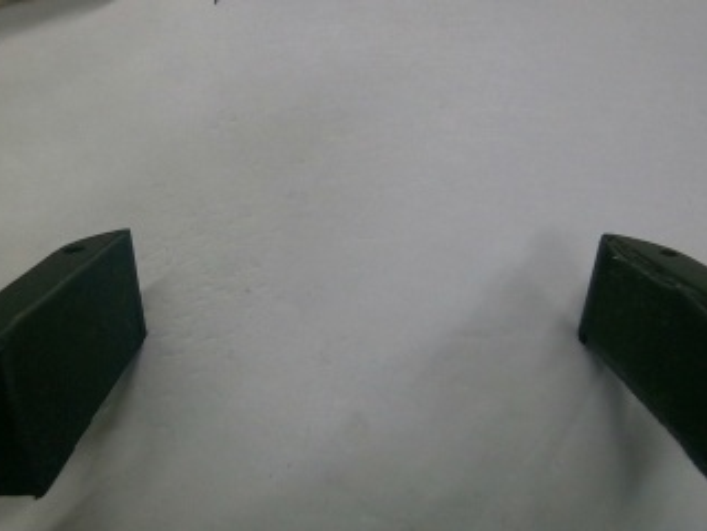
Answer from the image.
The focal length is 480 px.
1. What's the depth of point column 648, row 507 in this frame?
1: 12.8 cm
2: 6.1 cm
3: 8.8 cm
3
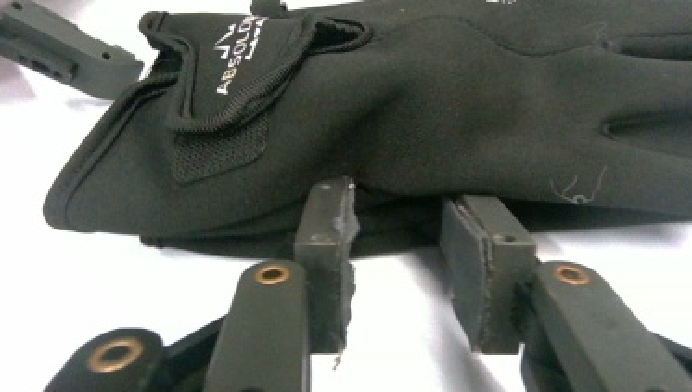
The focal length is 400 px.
2. What's the depth of point column 355, row 352 in this frame?
1: 10.4 cm
2: 17.6 cm
3: 29.7 cm
4: 50.3 cm
1
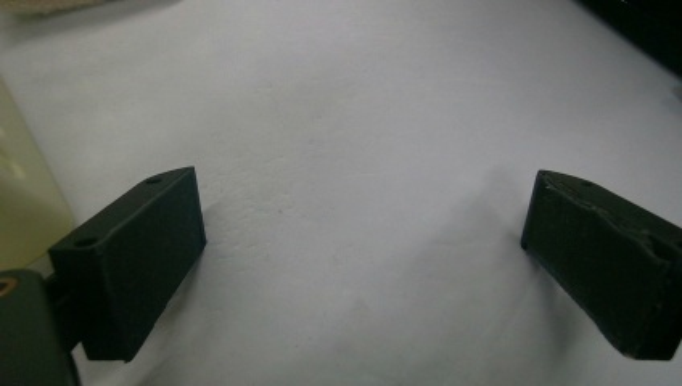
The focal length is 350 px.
3. What's the depth of point column 536, row 335 in this frame?
1: 4.7 cm
2: 8.9 cm
2
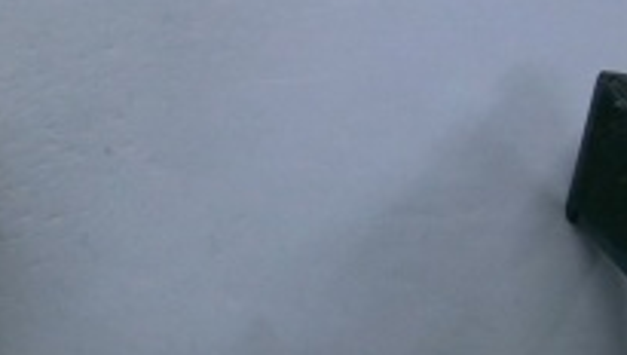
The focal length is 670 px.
4. What's the depth of point column 44, row 1 in this frame?
1: 3.0 cm
2: 10.4 cm
3: 5.6 cm
4: 19.4 cm
2
